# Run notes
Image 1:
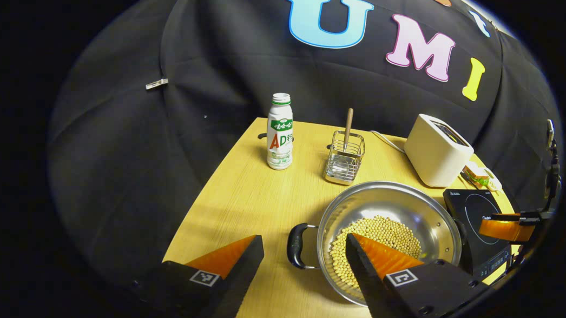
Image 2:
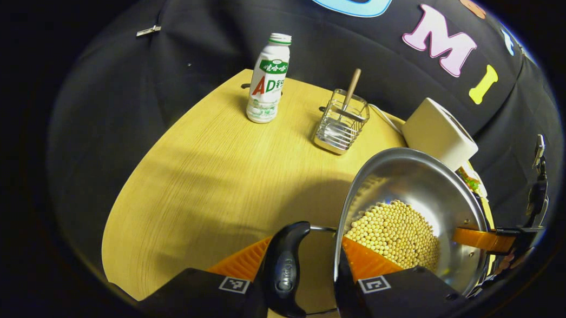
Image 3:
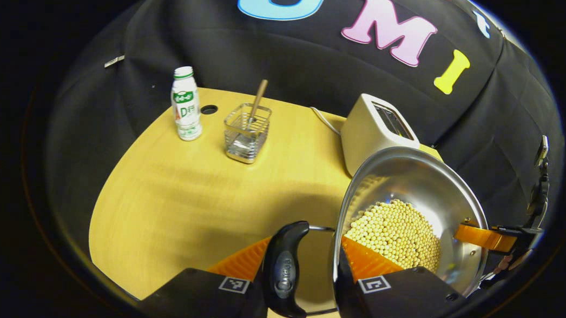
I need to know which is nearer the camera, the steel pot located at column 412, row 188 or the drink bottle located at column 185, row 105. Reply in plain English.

The steel pot, I think.

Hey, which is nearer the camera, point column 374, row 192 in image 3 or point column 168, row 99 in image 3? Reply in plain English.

Point column 374, row 192 in image 3 is closer to the camera.

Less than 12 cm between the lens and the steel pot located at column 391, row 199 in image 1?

nope

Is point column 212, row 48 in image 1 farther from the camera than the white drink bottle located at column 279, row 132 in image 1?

yep

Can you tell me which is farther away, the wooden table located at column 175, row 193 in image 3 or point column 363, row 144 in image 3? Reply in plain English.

Point column 363, row 144 in image 3.

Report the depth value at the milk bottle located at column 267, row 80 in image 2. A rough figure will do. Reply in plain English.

The milk bottle located at column 267, row 80 in image 2 sits about 26 cm away.

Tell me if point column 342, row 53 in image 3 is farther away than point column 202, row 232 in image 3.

yep

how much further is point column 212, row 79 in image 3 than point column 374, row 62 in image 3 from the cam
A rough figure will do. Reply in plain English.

That's about 10 cm.

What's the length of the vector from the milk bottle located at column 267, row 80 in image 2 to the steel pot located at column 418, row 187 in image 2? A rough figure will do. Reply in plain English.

roughly 31 cm

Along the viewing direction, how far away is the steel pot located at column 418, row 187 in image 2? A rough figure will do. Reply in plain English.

Roughly 19 cm.

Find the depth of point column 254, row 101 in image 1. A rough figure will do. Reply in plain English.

Looks like 68 cm.

